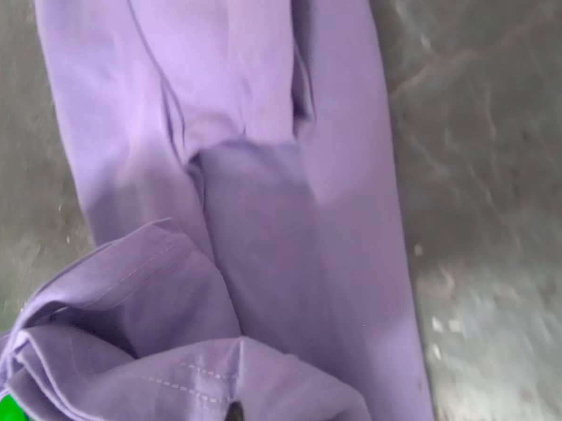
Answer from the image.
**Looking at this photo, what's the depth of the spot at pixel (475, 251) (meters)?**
That's 0.114 m.

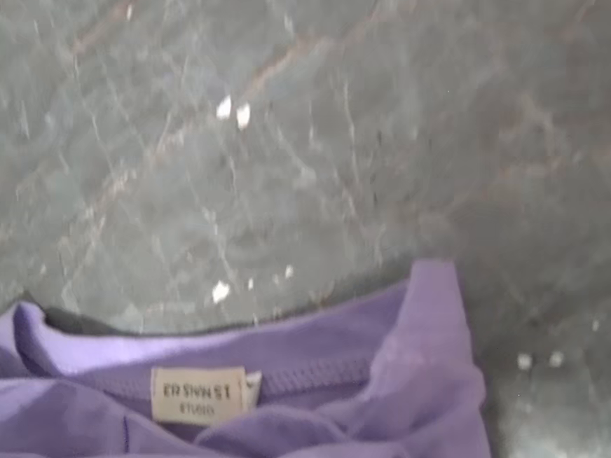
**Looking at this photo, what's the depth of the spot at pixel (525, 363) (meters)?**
That's 0.112 m.

